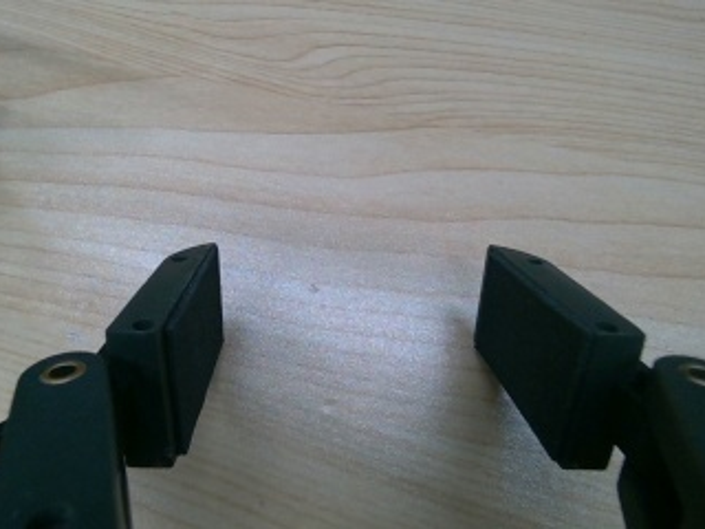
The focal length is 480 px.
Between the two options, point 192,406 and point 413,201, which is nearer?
point 192,406

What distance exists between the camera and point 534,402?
0.253ft

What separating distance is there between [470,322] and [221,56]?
0.111 metres

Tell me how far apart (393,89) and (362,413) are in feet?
0.316

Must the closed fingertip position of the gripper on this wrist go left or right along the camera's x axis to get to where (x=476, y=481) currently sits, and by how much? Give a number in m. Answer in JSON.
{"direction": "right", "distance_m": 0.024}

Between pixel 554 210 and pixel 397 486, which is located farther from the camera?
pixel 554 210

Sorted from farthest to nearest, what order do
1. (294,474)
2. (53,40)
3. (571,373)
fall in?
(53,40) > (294,474) > (571,373)

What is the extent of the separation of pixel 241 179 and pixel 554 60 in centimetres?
10.7

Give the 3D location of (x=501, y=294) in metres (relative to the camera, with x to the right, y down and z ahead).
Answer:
(0.026, 0.005, 0.087)

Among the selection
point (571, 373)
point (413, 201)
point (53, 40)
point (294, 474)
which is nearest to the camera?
point (571, 373)

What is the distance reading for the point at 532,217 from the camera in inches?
4.95

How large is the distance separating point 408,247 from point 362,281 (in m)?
0.015

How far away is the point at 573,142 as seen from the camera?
14.0 cm

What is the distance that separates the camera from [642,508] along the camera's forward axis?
64 mm

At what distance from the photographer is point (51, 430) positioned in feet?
0.164

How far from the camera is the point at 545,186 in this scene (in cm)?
13.1

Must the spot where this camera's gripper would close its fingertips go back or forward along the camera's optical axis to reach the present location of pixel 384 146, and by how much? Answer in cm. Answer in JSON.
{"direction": "forward", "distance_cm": 2.1}

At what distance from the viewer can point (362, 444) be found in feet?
0.312

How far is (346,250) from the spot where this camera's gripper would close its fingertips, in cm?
1.1

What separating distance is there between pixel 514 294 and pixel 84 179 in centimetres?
10.9

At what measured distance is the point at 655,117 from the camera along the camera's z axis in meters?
0.147

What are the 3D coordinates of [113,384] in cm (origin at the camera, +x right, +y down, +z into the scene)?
(-3.2, 1.6, 6.2)

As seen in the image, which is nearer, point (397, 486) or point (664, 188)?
point (397, 486)

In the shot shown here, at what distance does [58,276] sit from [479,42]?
14.3cm

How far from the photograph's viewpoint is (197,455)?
0.091 meters

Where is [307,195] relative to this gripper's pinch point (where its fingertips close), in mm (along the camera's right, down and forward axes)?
(-11, -24, 11)

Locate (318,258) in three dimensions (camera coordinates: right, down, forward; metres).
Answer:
(-0.008, -0.001, 0.115)
